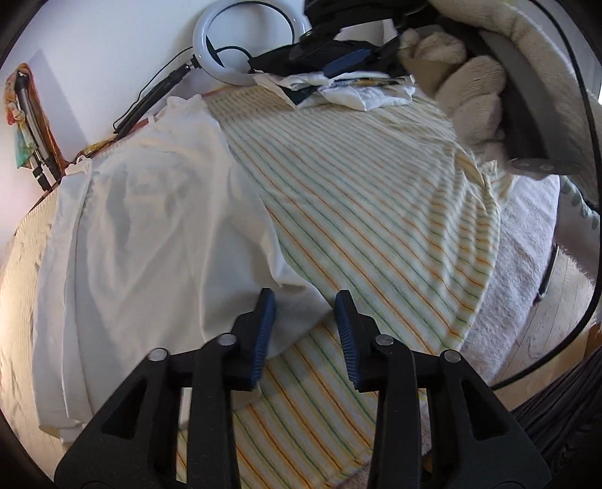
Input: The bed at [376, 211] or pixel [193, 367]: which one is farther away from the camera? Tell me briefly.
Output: The bed at [376, 211] is deeper.
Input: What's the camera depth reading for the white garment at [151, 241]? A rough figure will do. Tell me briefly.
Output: Somewhere near 16 centimeters.
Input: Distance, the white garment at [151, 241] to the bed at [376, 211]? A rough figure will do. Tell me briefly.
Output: 18 centimeters or so.
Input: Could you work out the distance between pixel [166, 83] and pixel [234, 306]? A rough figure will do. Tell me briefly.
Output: approx 48 centimeters
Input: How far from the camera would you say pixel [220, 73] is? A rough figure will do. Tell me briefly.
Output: Maybe 38 centimeters.
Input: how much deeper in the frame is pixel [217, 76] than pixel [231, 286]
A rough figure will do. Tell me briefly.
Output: 26 centimeters.
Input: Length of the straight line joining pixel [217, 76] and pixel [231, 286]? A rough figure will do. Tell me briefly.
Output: Close to 47 centimeters.
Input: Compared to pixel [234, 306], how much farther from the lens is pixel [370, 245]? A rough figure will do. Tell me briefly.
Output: Around 3 centimeters deeper.
